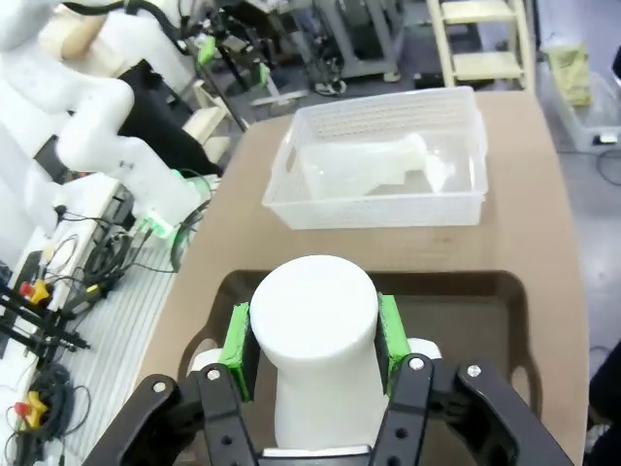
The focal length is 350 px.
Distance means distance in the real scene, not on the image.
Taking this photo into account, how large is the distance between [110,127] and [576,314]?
2.811 feet

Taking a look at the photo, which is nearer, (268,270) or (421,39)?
(268,270)

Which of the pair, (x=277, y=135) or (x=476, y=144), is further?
(x=277, y=135)

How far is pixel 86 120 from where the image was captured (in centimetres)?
59.7

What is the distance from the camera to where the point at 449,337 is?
13.59 inches

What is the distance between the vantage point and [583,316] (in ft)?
0.96

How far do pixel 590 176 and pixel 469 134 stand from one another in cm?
131.8

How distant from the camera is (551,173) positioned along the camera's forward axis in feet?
1.33

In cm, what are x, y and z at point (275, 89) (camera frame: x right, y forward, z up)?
(-28.3, 256.2, 117.0)

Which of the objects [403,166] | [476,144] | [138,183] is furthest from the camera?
[138,183]

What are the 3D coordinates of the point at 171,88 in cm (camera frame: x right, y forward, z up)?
(-122.2, 271.2, 132.1)

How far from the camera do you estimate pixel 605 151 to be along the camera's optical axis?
1.27m

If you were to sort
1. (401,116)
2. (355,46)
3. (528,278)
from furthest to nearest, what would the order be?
(355,46) > (401,116) > (528,278)

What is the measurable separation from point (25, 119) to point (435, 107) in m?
2.70

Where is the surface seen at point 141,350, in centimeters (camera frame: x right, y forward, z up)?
(-38.0, 69.7, -24.7)

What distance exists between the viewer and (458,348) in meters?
0.34

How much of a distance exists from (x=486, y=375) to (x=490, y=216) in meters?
0.37

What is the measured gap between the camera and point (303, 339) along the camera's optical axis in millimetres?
123

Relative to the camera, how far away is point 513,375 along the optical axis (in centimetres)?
29.1

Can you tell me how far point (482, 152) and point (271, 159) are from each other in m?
0.39

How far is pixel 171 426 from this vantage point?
0.09 metres

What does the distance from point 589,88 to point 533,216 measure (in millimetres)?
1780

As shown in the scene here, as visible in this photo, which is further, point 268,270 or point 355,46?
point 355,46
